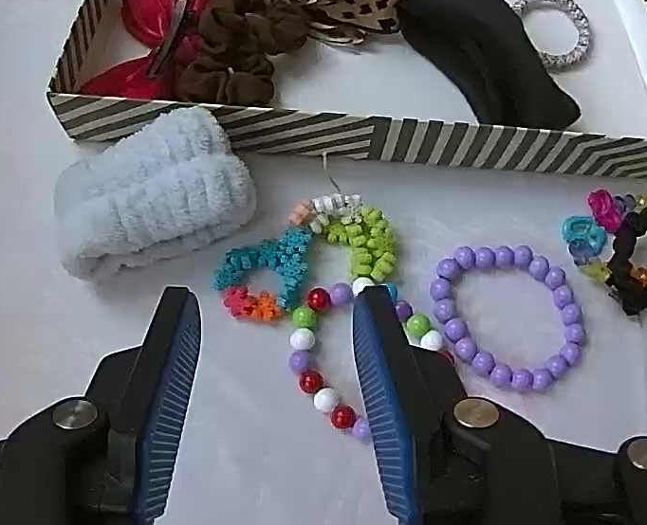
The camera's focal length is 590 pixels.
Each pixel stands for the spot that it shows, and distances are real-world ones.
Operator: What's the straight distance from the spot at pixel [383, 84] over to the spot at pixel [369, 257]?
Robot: 10.0 cm
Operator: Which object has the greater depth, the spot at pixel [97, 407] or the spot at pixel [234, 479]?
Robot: the spot at pixel [234, 479]
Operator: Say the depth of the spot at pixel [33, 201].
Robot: 25.1 cm
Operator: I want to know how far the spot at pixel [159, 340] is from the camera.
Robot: 10.1 cm
